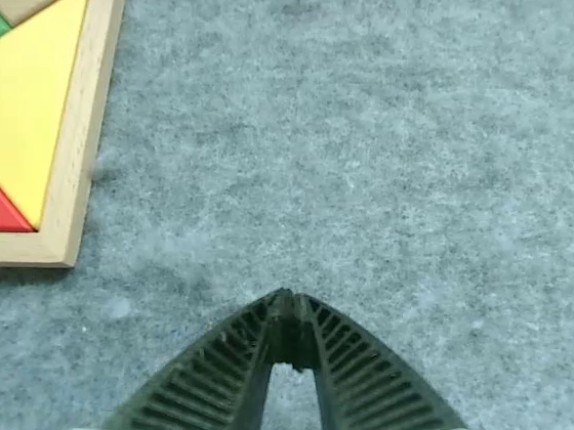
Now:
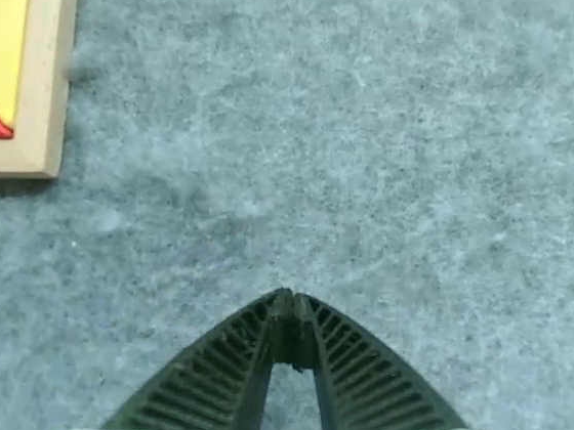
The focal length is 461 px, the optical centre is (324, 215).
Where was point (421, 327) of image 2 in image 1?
hidden
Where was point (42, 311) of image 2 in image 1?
[49, 395]
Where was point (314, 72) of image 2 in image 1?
[309, 174]
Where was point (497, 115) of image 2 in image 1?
[471, 213]
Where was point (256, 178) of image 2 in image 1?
[256, 269]
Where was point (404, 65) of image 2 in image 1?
[388, 169]
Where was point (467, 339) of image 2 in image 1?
hidden
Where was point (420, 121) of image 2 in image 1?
[404, 218]
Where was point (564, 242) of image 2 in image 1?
[537, 328]
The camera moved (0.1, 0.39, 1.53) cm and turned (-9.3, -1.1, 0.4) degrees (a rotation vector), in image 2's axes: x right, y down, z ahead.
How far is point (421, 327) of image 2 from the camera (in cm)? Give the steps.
In image 1: hidden, so can't triangulate
Estimated depth ~ 13.5 cm
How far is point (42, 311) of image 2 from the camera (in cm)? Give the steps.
In image 1: (49, 395)
Lens distortion: small
With the camera's turn undone = (49, 395) rotated by (9.3, 1.1, -0.4) degrees = (74, 314)
Parallax in x = 74 - 42 = 32 px
Pixels from centre = 74 - 324 = -250 px
Depth = (focal length * move right - pixels from centre * move ahead) / parallax = (461 * 0.1 - (-250) * 1.53) / 32 = (46.1 - (-382.5)) / 32 = 428.6 / 32 = 13.4 cm
